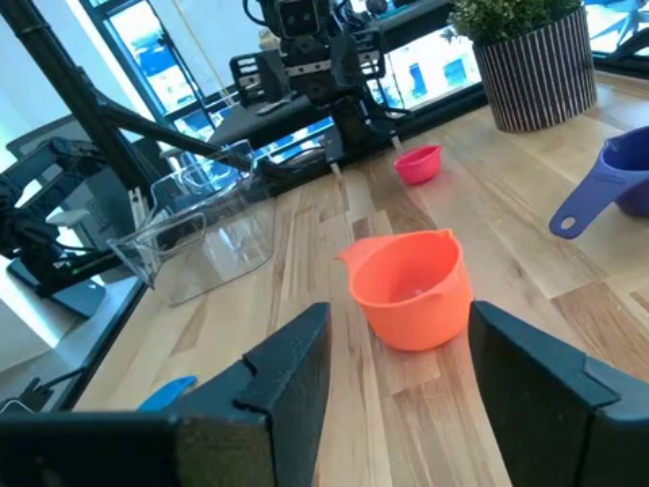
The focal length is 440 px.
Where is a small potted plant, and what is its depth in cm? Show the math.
Position in the image: (527, 34)
Endpoints: (479, 67), (592, 54)
Apparent size = √((592 - 479)² + (67 - 54)²) = 114 px
Real size ≈ 13.0 cm
Distance = focal length · real size / apparent size = 440 · 13.0 / 114 = 50.2 cm
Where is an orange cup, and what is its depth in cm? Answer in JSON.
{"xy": [390, 292], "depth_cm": 35.3}
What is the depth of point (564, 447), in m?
0.07
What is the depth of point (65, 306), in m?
3.05
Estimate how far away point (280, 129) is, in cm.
107.7
